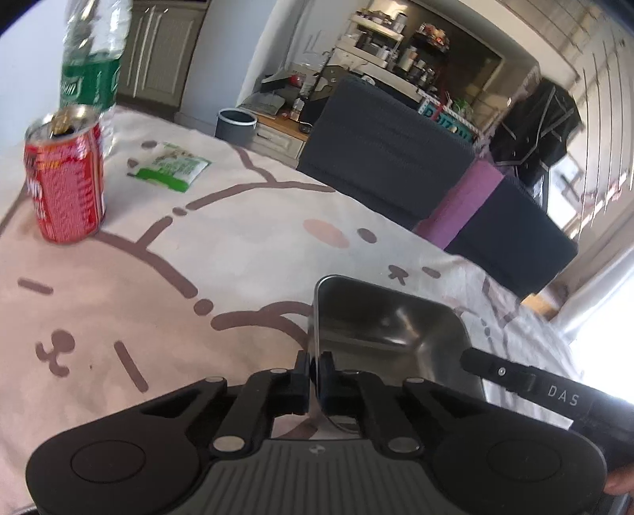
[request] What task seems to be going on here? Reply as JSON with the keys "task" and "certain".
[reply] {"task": "handling a metal container on a table with a gripper", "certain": false}
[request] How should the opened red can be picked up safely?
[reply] Keep it upright and grip the sides gently.
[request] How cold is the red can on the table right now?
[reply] Can't tell from a photo.
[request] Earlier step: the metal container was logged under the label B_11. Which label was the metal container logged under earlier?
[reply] B_11
[request] what is distance of the square steel bowl at [388, 329] to the camera
Roughly is fine.
[reply] 222 mm
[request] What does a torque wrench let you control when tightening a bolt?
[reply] The amount of torque applied.
